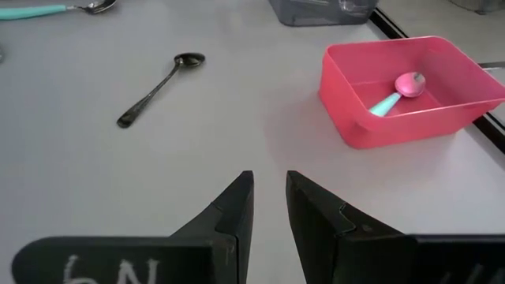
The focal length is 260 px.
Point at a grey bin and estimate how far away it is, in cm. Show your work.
Location: (301, 13)
Opposite edges: (275, 13), (371, 13)
Span in the image = 371 - 275 = 96 px
True span ≈ 17.6 cm
Distance from the camera = focal length * true span / span in the image = 260 * 17.6 / 96 = 47.7 cm
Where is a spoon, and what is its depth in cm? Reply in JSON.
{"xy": [188, 60], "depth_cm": 37.6}
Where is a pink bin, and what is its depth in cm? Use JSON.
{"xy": [364, 66], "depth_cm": 35.3}
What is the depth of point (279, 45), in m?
0.426
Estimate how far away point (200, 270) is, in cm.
3.4
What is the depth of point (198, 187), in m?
0.262
